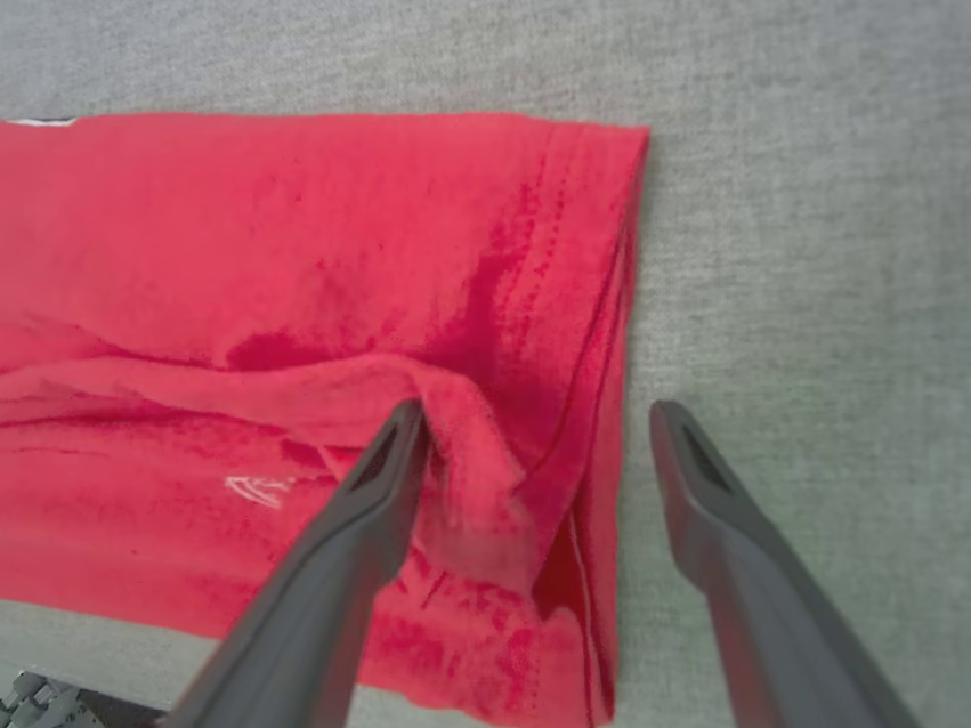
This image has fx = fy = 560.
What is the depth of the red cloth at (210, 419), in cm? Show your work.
Physical size ≈ 13.6 cm
Opposite edges: (198, 633), (229, 117)
Apparent size = √((229 - 198)² + (633 - 117)²) = 517 px
Depth = focal length · physical size / apparent size = 560 · 13.6 / 517 = 14.7 cm
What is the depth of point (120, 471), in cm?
15.1
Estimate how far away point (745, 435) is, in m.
0.110
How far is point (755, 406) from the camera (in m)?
0.109
